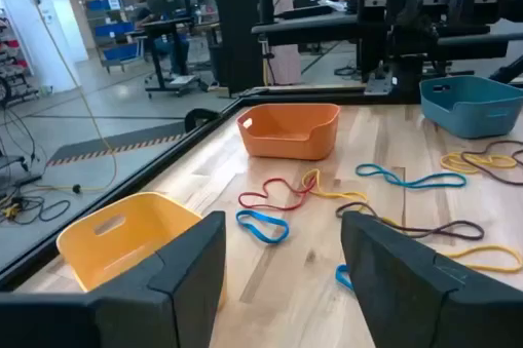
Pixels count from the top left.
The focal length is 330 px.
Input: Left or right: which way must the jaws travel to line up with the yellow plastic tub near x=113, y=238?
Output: My answer: left.
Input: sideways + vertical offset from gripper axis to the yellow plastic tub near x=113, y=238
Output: It's 0.157m to the left and 0.132m down in the gripper's frame.
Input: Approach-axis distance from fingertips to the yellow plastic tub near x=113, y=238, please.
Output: About 0.200m along the axis.
